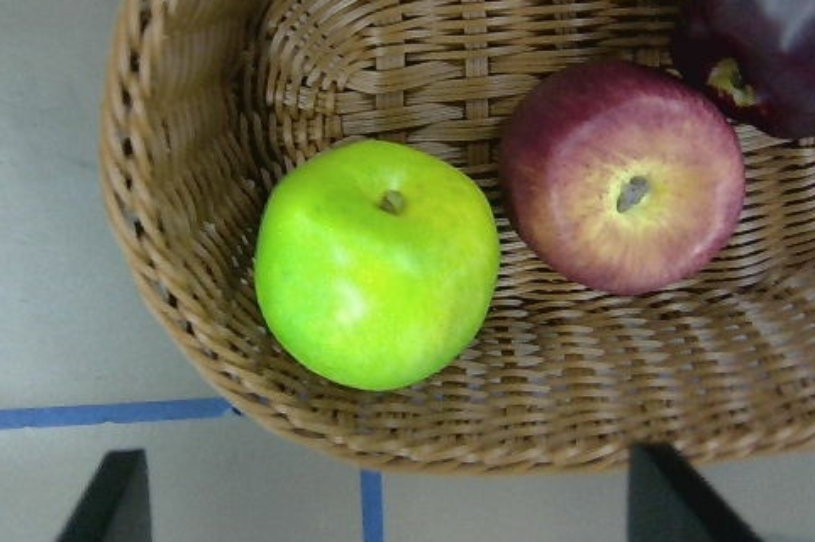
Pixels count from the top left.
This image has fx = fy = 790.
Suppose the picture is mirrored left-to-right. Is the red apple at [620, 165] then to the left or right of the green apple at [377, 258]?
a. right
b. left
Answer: b.
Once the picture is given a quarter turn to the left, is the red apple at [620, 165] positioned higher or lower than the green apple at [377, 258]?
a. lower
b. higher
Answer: b.
